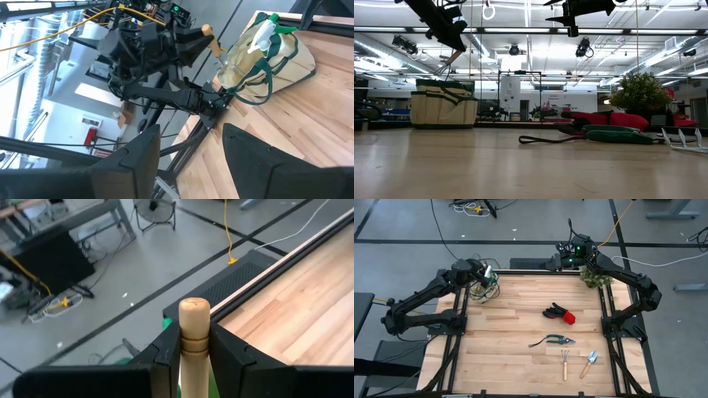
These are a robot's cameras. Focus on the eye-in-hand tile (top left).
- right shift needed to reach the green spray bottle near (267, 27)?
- Yes
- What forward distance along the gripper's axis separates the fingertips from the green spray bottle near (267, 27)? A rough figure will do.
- 31 cm
